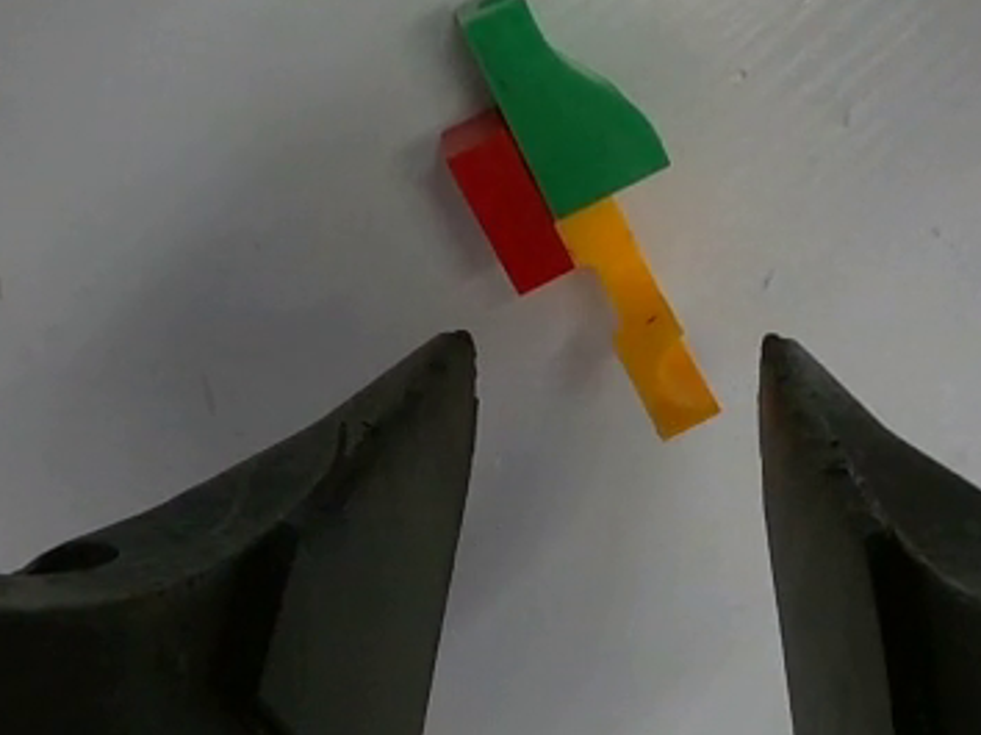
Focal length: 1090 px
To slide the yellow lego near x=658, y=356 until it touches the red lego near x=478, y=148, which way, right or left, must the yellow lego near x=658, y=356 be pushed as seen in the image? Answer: left
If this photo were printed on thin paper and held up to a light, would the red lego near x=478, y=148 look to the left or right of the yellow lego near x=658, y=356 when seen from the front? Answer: left
